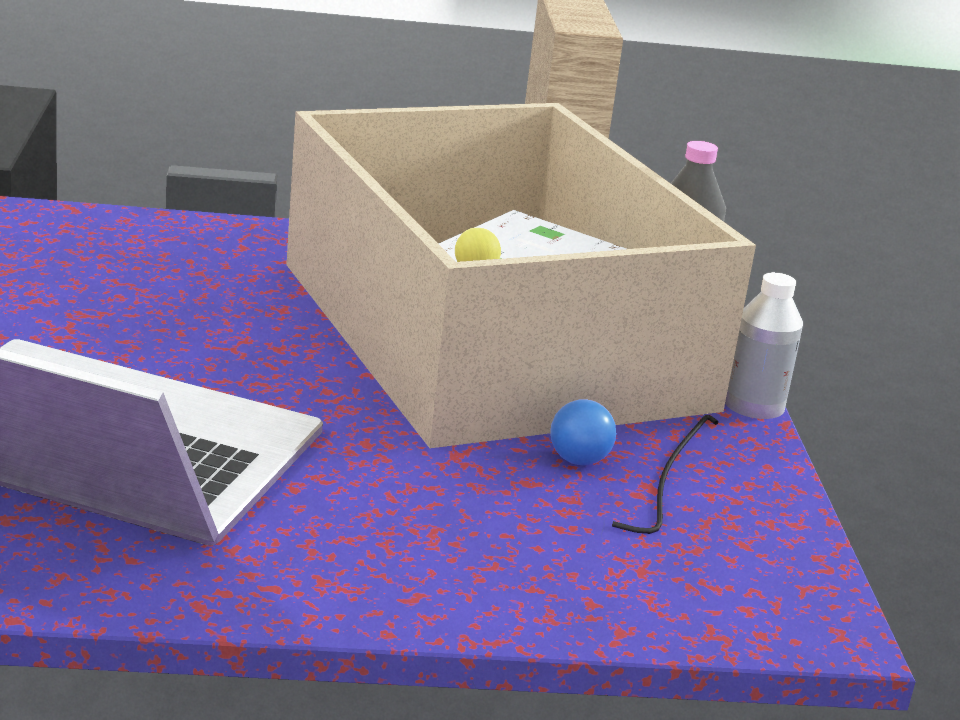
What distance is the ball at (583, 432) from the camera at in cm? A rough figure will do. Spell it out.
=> one hundred thirty-nine centimetres
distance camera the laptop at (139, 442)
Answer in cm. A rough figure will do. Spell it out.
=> one hundred fifteen centimetres
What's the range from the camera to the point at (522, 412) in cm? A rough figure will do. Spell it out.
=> one hundred forty-five centimetres
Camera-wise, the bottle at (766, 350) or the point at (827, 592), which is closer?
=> the point at (827, 592)
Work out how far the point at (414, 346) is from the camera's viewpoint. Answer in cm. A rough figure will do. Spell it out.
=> one hundred forty-three centimetres
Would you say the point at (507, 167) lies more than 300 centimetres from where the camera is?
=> no
